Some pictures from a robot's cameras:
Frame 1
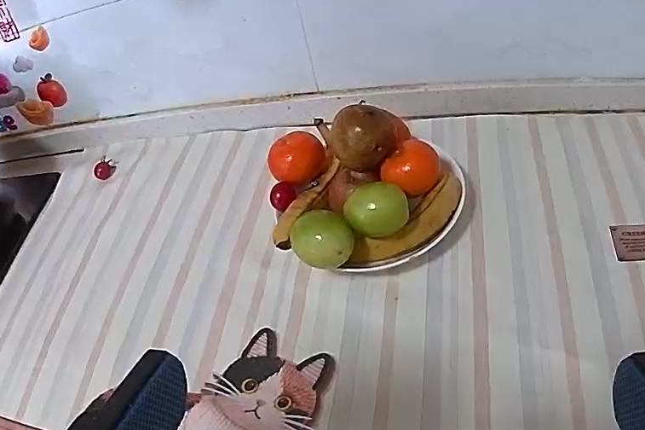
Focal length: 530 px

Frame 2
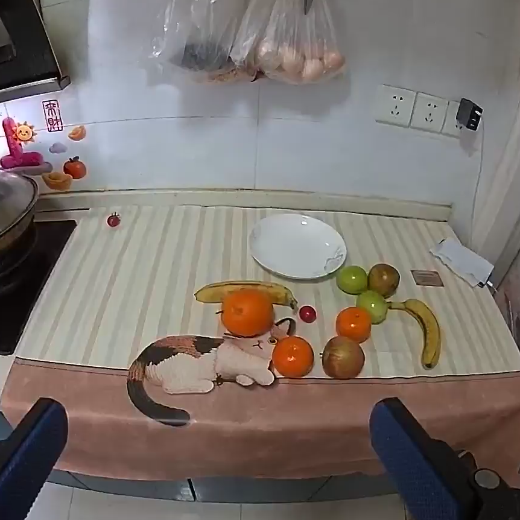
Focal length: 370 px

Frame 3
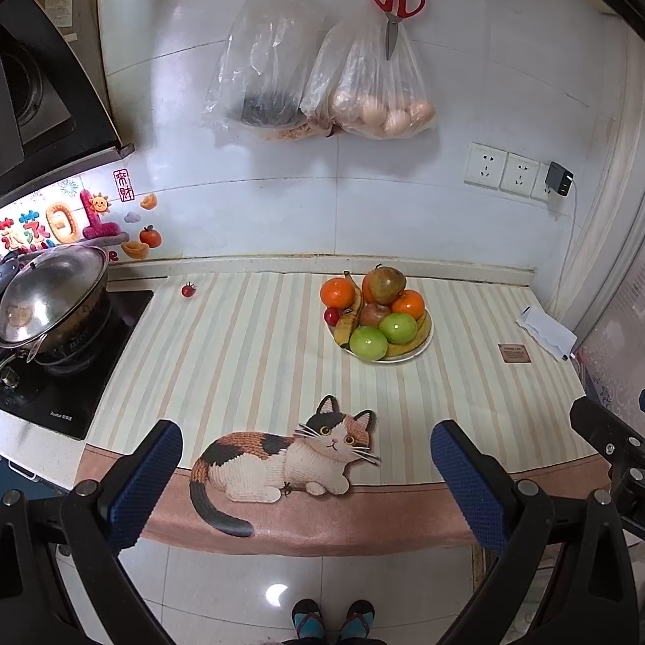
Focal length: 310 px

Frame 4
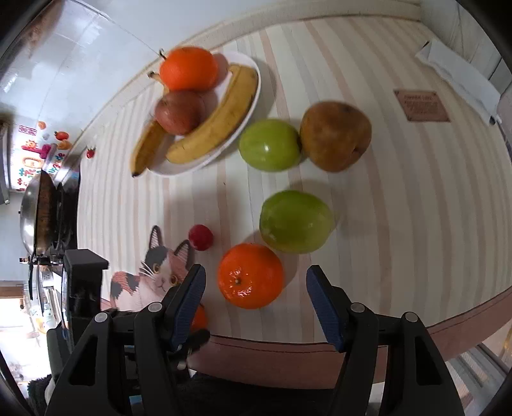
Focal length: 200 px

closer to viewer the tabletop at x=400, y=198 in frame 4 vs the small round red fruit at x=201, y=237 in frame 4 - The tabletop
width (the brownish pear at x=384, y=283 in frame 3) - 66 mm
